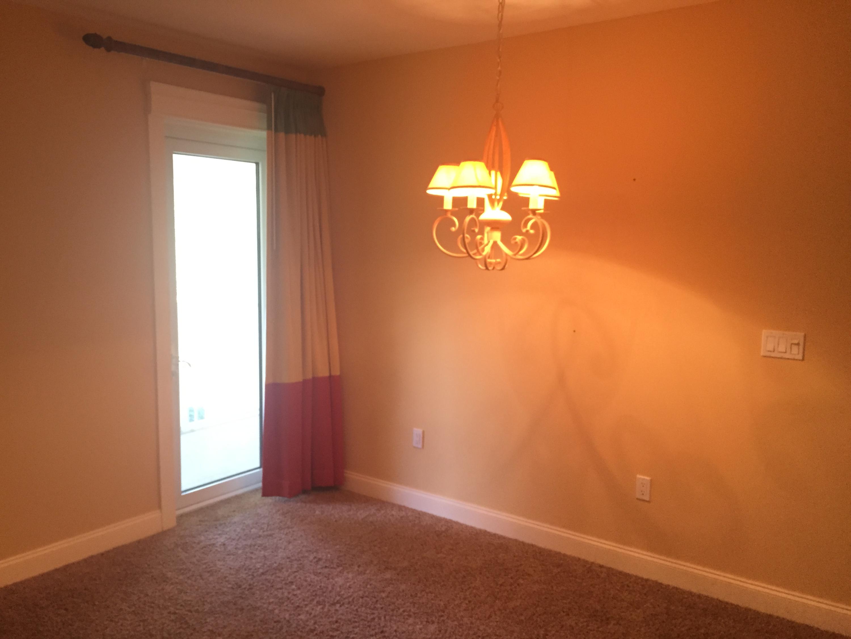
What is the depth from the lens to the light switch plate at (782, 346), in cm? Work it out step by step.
Opposite edges: (761, 342), (804, 346)
Actual size parallel to the image plane ~ 18.1 cm
Size in the image = sqrt((804 - 761)**2 + (346 - 342)**2) = 43 px
Focal length ~ 710 px
Distance from the camera = focal length * actual size / size in the image = 710 * 18.1 / 43 = 298.9 cm
